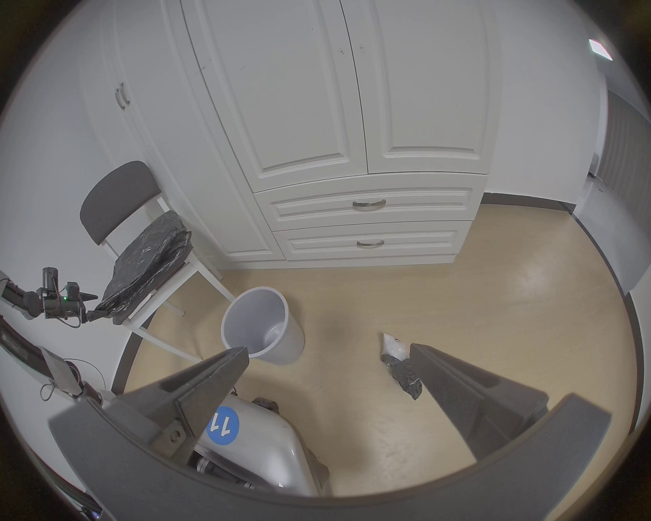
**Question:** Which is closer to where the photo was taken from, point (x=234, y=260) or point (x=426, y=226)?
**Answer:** Point (x=426, y=226)

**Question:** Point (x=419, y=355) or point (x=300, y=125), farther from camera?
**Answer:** Point (x=300, y=125)

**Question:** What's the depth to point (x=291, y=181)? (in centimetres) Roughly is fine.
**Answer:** 54 cm

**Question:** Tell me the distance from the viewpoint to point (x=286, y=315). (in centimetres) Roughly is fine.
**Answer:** 47 cm

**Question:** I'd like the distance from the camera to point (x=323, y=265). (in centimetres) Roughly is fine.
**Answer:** 85 cm

